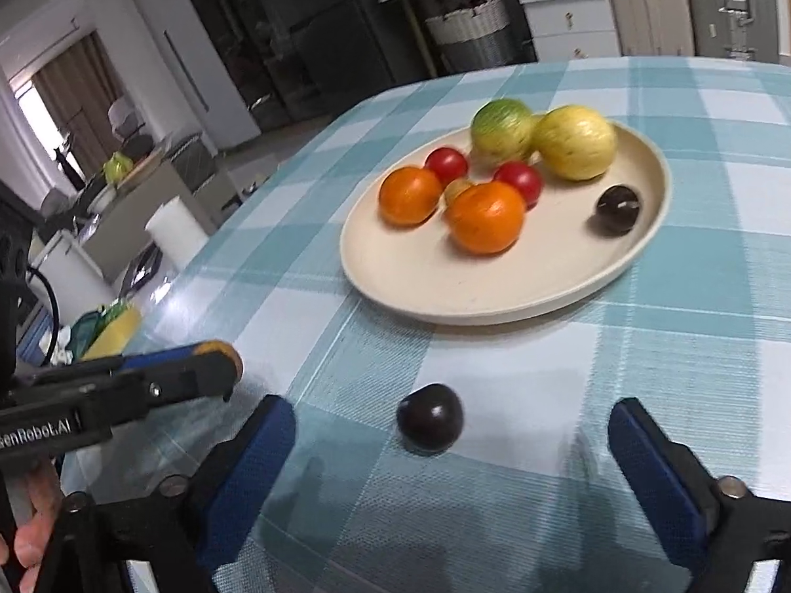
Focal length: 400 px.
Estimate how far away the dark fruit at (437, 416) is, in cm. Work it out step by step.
True size ≈ 2.6 cm
Edges: (401, 435), (461, 405)
Apparent size = √((461 - 401)² + (435 - 405)²) = 67 px
Depth = focal length · true size / apparent size = 400 · 2.6 / 67 = 15.5 cm
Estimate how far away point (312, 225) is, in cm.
32.9
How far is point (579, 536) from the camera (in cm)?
11.4
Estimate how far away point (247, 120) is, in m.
2.472
